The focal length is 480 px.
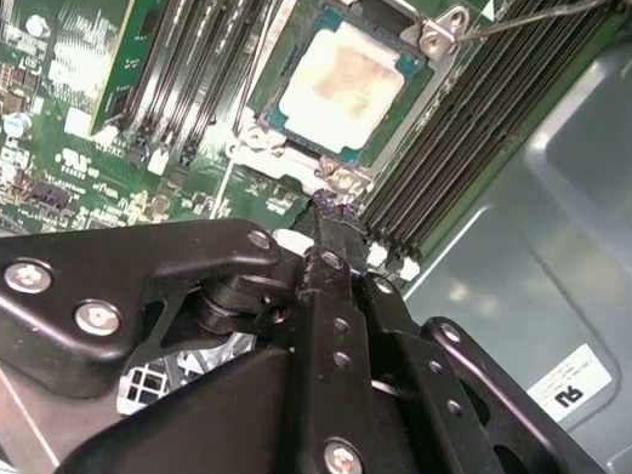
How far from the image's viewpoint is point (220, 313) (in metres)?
0.107

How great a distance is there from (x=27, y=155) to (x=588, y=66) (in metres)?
0.257

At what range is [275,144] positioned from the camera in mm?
221

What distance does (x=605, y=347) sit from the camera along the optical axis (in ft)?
0.519

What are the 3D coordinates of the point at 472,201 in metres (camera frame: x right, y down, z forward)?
(0.079, -0.018, 0.249)

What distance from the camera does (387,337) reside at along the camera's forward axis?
0.341 ft

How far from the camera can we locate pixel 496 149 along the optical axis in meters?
0.232

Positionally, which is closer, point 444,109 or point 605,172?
point 605,172

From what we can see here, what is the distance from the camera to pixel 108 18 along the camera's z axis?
19.1 cm

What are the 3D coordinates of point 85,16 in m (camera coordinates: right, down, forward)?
(-0.092, -0.088, 0.190)

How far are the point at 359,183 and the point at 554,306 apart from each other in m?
0.101

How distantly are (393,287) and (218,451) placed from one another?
84 mm

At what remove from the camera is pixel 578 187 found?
198 millimetres

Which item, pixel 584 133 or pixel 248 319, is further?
pixel 584 133

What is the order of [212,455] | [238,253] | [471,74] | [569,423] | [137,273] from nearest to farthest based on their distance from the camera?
[212,455] < [137,273] < [238,253] < [569,423] < [471,74]

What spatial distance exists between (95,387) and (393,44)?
0.591 ft

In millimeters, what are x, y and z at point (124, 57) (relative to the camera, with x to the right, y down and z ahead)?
(-70, -65, 174)

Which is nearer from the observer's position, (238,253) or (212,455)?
(212,455)

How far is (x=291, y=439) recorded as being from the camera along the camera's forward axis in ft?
0.208

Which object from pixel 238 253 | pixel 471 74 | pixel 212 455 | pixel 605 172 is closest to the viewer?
pixel 212 455

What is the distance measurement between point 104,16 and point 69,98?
4.0 centimetres

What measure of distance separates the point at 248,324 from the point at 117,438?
0.055 m

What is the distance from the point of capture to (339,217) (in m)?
0.156
